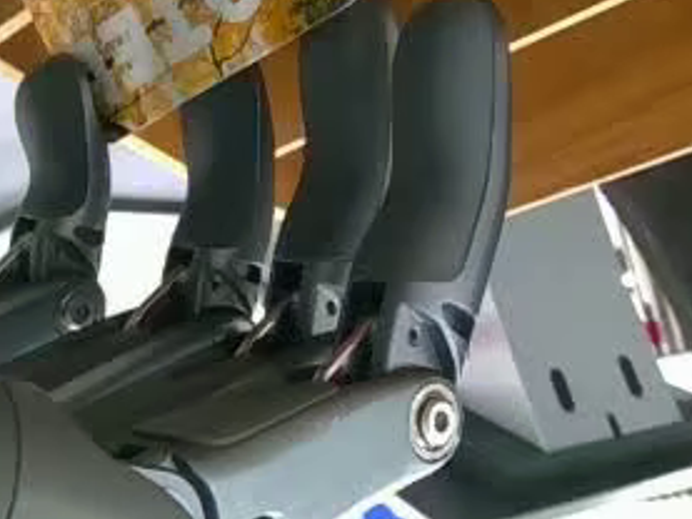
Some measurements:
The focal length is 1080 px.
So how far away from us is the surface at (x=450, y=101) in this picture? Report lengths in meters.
0.135 m
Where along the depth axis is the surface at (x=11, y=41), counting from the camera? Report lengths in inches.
6.4 in
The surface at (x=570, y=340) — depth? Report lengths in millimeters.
1214 mm
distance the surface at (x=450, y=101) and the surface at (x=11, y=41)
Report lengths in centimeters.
7.2 cm
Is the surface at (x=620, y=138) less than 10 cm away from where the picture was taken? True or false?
false
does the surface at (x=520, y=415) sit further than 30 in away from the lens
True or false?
true
